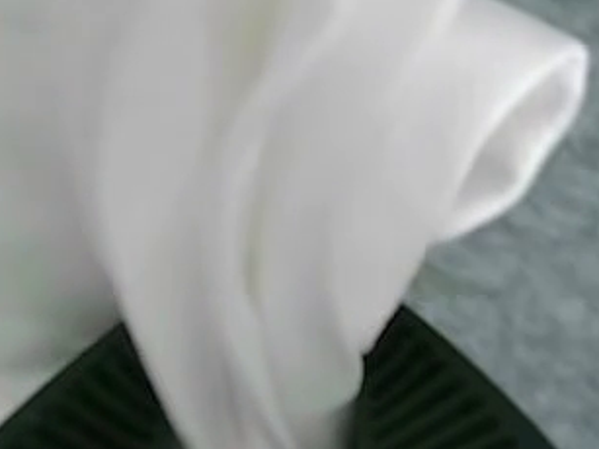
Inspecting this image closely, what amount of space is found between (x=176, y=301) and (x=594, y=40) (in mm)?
62

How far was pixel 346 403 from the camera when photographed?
10.9cm

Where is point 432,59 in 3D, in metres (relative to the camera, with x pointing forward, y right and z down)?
(0.109, 0.017, -0.021)

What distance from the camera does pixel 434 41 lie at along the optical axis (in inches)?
4.29

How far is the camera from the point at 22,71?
11.8 cm

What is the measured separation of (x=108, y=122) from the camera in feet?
0.379

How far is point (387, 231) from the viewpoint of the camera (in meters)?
0.112

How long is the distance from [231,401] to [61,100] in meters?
0.044

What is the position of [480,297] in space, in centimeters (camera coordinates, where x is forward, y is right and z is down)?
(12.1, 2.5, 1.0)

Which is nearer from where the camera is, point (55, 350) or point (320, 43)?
point (320, 43)

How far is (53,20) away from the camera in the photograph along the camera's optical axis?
0.115m

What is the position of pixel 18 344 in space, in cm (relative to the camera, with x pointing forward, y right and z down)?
(13.1, -3.9, 1.7)

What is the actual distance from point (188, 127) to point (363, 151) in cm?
2.3

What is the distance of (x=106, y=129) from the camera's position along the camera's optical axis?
116 millimetres

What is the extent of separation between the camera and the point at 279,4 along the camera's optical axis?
10.9cm

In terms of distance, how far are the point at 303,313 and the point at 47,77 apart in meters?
0.045

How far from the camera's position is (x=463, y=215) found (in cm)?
11.3

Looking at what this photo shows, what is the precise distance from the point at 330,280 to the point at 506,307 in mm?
26
